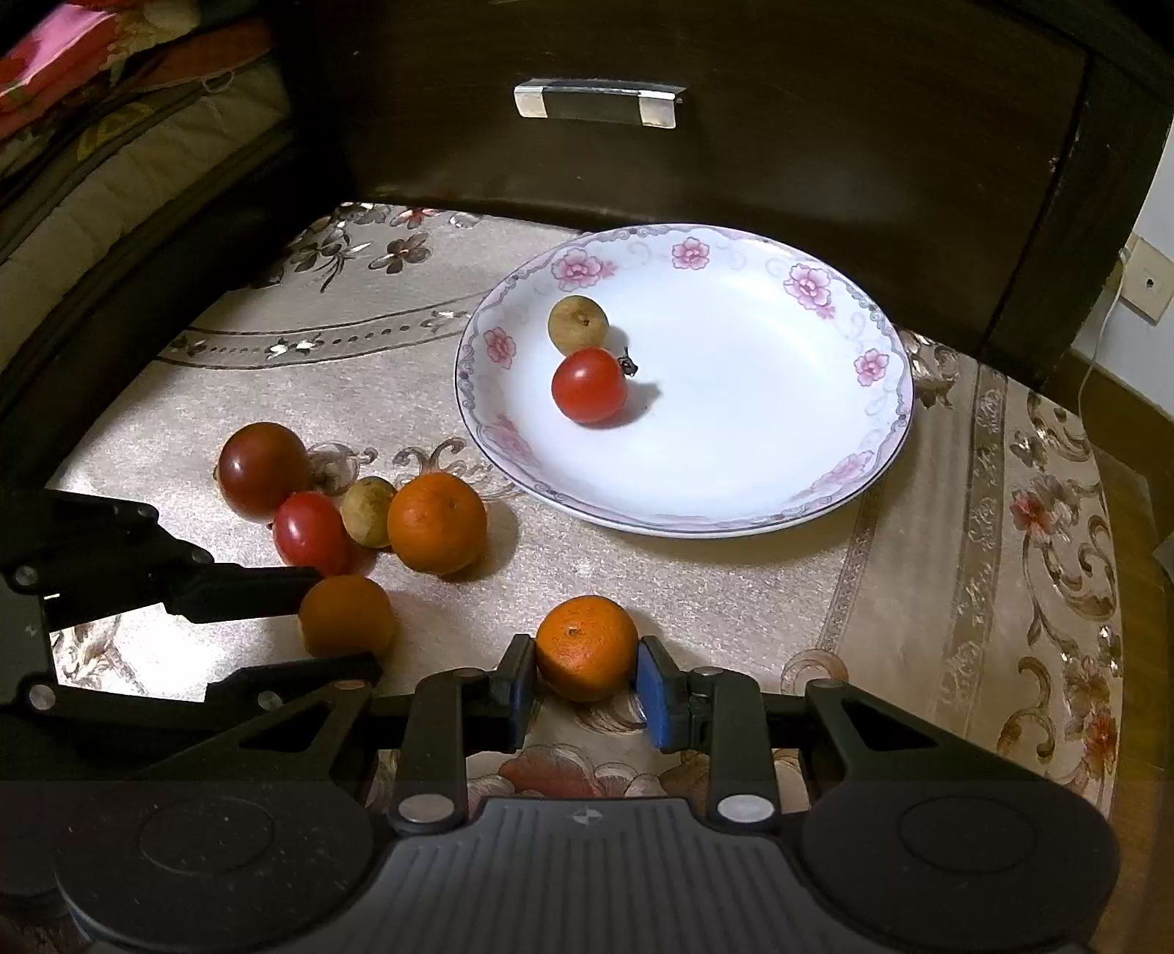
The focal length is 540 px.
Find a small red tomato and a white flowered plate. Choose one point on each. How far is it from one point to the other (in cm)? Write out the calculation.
Small red tomato: pixel (588, 385), depth ≈ 19.8 cm
White flowered plate: pixel (768, 405), depth ≈ 21.1 cm
Offset in the image plane ≈ 7.4 cm
Depth offset = 21.1 − 19.8 = 1.3 cm
Distance = √(offset in the image plane² + depth offset²) = √(7.4² + 1.3²) = 7.5 cm
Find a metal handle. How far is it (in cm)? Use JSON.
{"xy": [596, 100], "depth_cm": 20.9}
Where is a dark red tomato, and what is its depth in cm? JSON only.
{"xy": [263, 465], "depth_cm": 18.1}
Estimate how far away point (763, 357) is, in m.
0.226
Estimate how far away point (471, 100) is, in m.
0.248
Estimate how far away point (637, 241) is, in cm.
24.8
